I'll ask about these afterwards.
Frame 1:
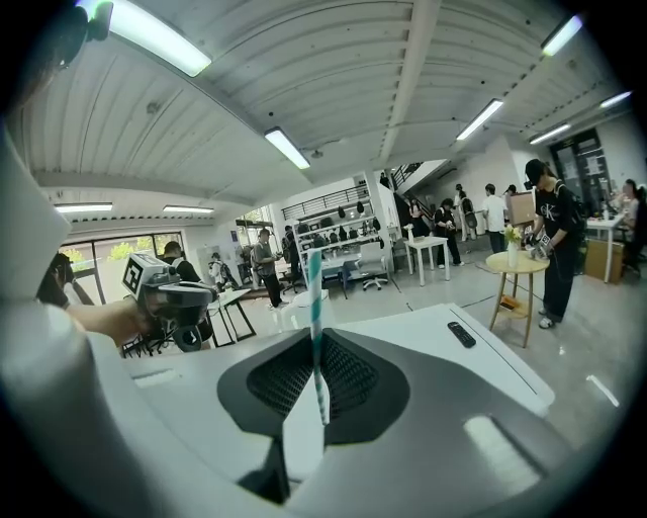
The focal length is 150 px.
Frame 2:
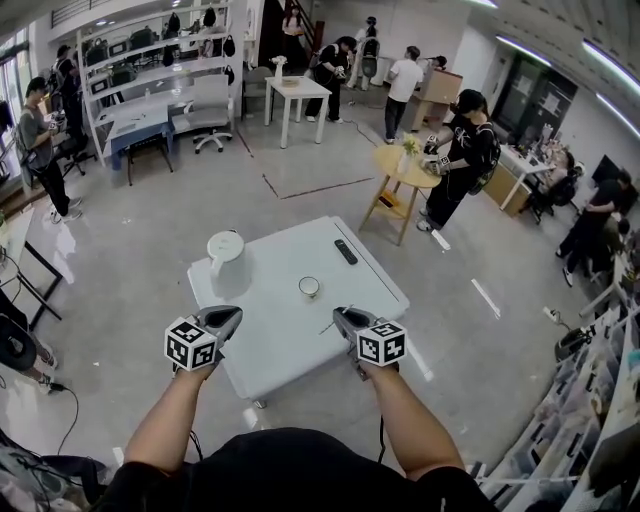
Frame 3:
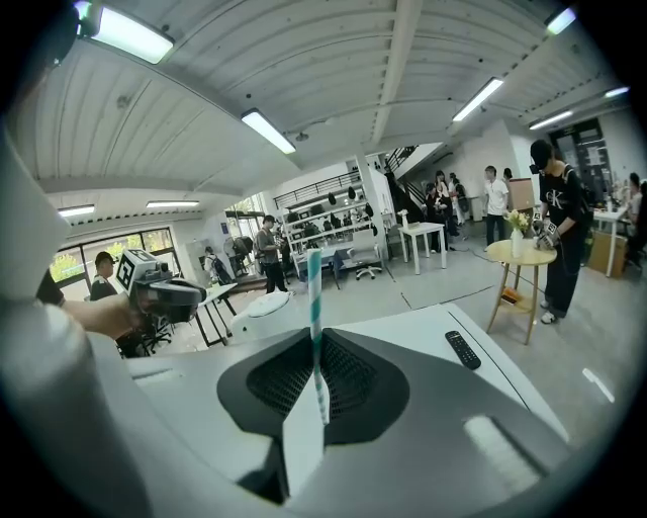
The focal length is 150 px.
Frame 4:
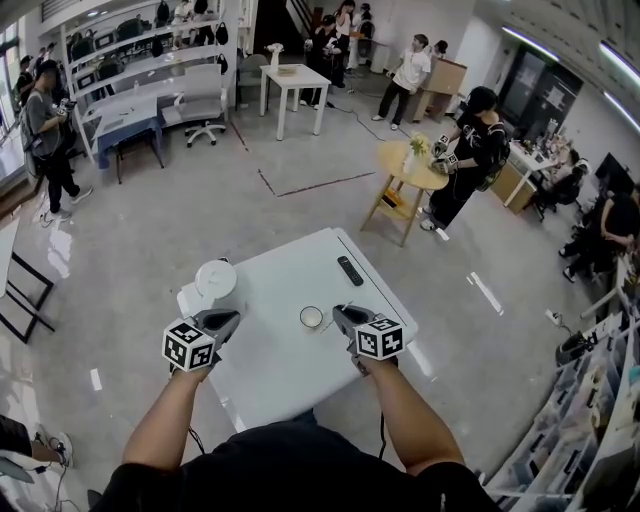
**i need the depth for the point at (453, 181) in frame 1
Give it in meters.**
3.86

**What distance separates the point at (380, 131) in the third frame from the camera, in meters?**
2.37

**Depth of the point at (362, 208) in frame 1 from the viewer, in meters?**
3.11

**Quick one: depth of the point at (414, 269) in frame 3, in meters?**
2.55

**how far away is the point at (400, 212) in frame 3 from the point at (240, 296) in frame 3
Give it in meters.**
4.24

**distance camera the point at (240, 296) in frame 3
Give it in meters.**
3.69

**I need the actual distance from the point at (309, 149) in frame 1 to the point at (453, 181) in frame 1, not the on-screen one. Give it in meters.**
4.88

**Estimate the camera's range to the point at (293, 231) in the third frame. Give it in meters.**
3.64

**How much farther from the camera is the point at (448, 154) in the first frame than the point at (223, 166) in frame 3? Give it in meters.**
0.43

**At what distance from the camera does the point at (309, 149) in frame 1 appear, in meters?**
2.30

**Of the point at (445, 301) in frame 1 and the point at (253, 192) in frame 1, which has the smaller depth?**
point at (445, 301) in frame 1

